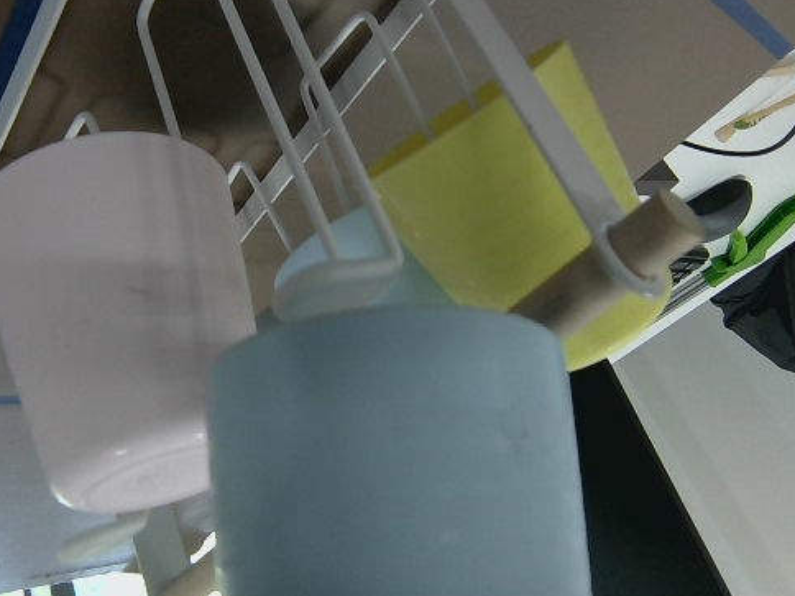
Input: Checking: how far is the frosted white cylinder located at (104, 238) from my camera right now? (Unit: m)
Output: 0.188 metres
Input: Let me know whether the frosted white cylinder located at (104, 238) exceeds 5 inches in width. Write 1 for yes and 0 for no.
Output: 0
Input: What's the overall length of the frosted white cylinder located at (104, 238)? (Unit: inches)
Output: 4.0 inches
